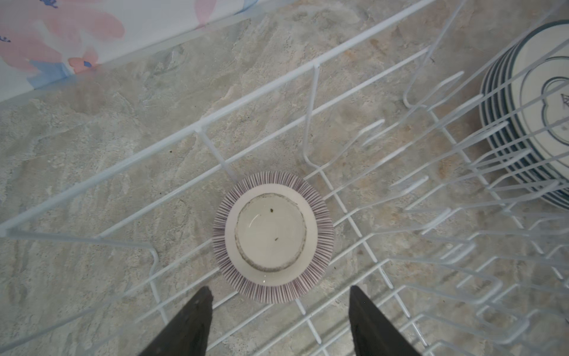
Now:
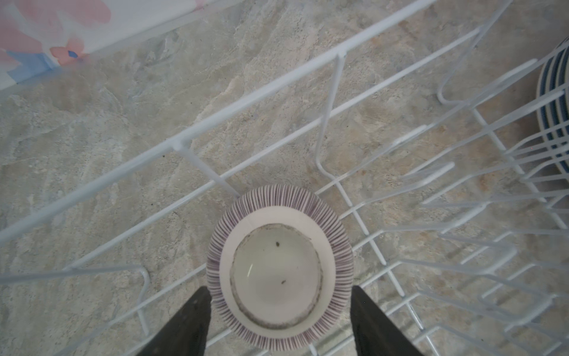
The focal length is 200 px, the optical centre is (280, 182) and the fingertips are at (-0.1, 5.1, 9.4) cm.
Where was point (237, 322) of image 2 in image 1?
[240, 275]
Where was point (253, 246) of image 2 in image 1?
[252, 211]
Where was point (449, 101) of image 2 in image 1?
[413, 105]
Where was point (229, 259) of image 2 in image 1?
[233, 222]
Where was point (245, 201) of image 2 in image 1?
[245, 182]
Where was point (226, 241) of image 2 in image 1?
[230, 211]
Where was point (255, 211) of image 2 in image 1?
[253, 188]
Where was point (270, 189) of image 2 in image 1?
[265, 173]
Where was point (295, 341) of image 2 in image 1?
[286, 289]
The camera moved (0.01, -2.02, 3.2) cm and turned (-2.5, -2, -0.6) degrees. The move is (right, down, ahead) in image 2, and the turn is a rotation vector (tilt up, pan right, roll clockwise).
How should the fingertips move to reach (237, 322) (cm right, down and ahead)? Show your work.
Match in image 1: (240, 275)
Lens distortion: small
Corrected for the turn = (240, 275) rotated by (2.5, 2, 0.6) degrees = (247, 264)
Shift in y = 264 - 322 = -58 px
Pixels from centre = 264 - 182 = 82 px
Depth = (focal length × move down - pixels from centre × move ahead) / shift = (200 × (-2.02) - 82 × 3.2) / (-58) = (-404 - 262.4) / (-58) = -666.4 / (-58) = 11.5 cm
Right of the camera ≈ -2.4 cm
Down from the camera ≈ 7.5 cm
Offset = (right, down, depth) - fingertips = (-2.4, 7.5, 11.5) - (-0.1, 5.1, 9.4) = (-2.3, 2.4, 2.1) cm
Is that point where the fingertips would close? no
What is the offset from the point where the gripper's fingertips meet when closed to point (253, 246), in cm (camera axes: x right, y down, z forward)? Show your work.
Match in image 1: (252, 211)
Lens distortion: small
Corrected for the turn = (252, 211) rotated by (2.5, 2, 0.6) degrees = (259, 202)
Shift in y = 202 - 246 = -44 px
Pixels from centre = 202 - 182 = 20 px
Depth = (focal length × move down - pixels from centre × move ahead) / shift = (200 × (-2.02) - 20 × 3.2) / (-44) = (-404 - 64) / (-44) = -468 / (-44) = 10.6 cm
Right of the camera ≈ -1.4 cm
Down from the camera ≈ 3.2 cm
Offset = (right, down, depth) - fingertips = (-1.4, 3.2, 10.6) - (-0.1, 5.1, 9.4) = (-1.3, -1.9, 1.2) cm
Is that point where the fingertips would close? no
